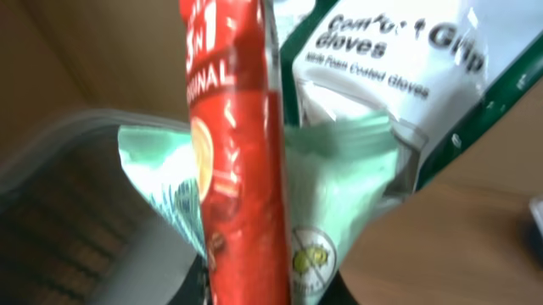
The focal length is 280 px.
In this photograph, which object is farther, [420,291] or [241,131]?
[420,291]

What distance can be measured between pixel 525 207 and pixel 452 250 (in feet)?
0.676

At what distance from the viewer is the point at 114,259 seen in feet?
1.623

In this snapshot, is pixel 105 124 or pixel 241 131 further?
pixel 105 124

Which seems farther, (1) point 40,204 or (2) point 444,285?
(2) point 444,285

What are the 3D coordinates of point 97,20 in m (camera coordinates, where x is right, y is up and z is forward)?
(-0.344, 0.260, 0.535)

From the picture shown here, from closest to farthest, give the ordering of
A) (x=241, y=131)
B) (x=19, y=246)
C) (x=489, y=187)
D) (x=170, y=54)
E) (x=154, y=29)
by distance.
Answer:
(x=241, y=131) < (x=19, y=246) < (x=154, y=29) < (x=170, y=54) < (x=489, y=187)

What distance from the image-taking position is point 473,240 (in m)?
0.536

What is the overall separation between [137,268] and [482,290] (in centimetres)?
60.4

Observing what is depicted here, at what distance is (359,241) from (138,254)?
1.380 ft

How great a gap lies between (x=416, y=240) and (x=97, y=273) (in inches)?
23.39

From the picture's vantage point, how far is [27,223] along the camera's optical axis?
1.198 feet

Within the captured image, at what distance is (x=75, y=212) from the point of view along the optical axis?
423mm

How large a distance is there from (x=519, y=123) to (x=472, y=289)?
298mm

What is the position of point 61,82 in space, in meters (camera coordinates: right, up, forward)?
(-0.476, 0.159, 0.615)

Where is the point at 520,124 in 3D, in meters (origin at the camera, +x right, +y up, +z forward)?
(0.421, 0.048, 0.462)

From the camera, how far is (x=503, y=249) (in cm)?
52.0

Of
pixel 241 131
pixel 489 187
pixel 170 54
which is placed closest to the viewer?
pixel 241 131

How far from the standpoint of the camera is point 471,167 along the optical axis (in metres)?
0.560

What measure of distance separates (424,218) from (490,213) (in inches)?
5.45

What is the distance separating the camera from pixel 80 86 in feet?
2.154

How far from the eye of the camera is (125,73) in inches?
24.39

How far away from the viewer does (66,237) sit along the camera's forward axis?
0.416m
